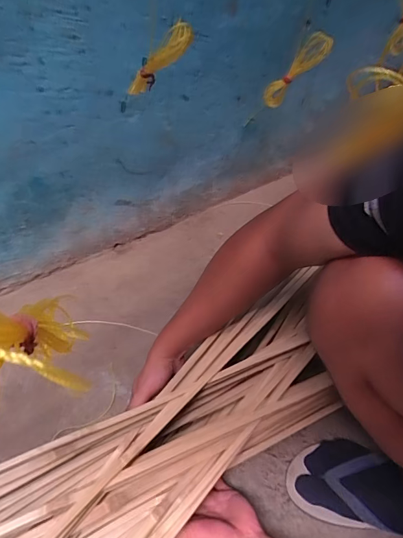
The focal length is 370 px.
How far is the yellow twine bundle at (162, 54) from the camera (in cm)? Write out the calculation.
Endpoints: (189, 24), (133, 95)
Real size ~ 7.1 cm
Size in the image = sqrt((189 - 133)**2 + (95 - 24)**2) = 90 px
Distance = focal length * real size / size in the image = 370 * 7.1 / 90 = 29.2 cm
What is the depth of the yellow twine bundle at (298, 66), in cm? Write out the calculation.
Endpoints: (330, 35), (264, 104)
Real size ~ 10.6 cm
Size in the image = sqrt((330 - 264)**2 + (104 - 35)**2) = 95 px
Distance = focal length * real size / size in the image = 370 * 10.6 / 95 = 41.3 cm
